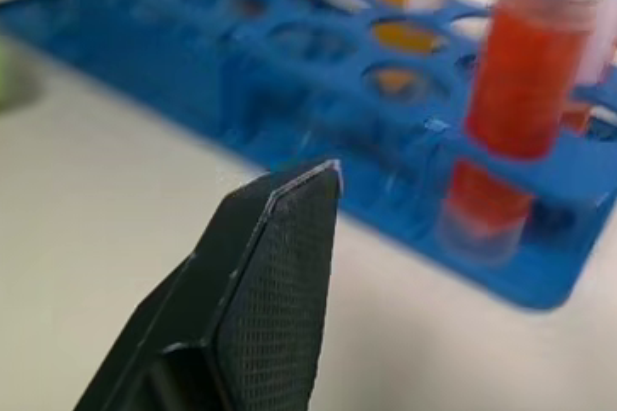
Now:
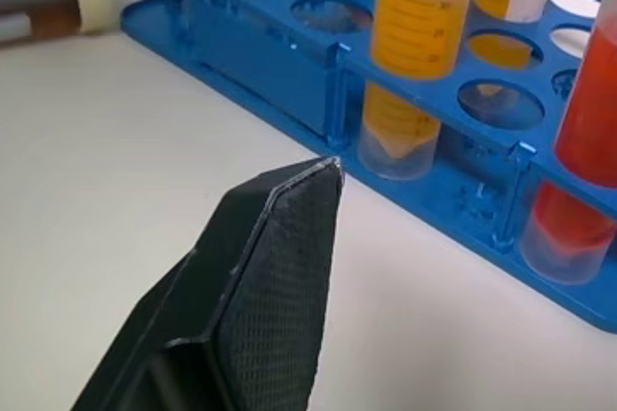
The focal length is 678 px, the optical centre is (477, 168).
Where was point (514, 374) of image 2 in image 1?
[427, 361]
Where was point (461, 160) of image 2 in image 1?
[368, 148]
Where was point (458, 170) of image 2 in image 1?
[365, 159]
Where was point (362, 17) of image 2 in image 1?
[260, 6]
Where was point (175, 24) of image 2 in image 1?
[55, 21]
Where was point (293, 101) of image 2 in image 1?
[188, 94]
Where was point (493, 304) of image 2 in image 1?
[405, 294]
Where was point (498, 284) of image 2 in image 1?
[410, 274]
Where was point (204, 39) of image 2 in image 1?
[90, 34]
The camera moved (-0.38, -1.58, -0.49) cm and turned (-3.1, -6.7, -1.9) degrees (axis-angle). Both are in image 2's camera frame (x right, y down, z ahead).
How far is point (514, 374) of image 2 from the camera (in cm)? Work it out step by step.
Match in image 1: (427, 361)
Lens distortion: small
Without the rotation = (427, 361) rotated by (3.1, 6.7, 1.9) degrees = (501, 321)
Disparity in y = 321 − 374 = -53 px
Pixels from centre = 321 − 168 = 153 px
Depth = (focal length × move down − pixels from centre × move ahead) ÷ disparity = (678 × (-1.58) − 153 × (-0.49)) ÷ (-53) = (-1071.24 − (-74.97)) ÷ (-53) = -996.27 ÷ (-53) = 18.8 cm
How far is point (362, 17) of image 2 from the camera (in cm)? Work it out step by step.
Match in image 1: (260, 6)
Lens distortion: small
Without the rotation = (260, 6) rotated by (3.1, 6.7, 1.9) degrees = (348, -34)
Disparity in y = -34 − 17 = -51 px
Pixels from centre = -34 − 168 = -202 px
Depth = (focal length × move down − pixels from centre × move ahead) ÷ disparity = (678 × (-1.58) − (-202) × (-0.49)) ÷ (-51) = (-1071.24 − 98.98) ÷ (-51) = -1170.22 ÷ (-51) = 22.9 cm
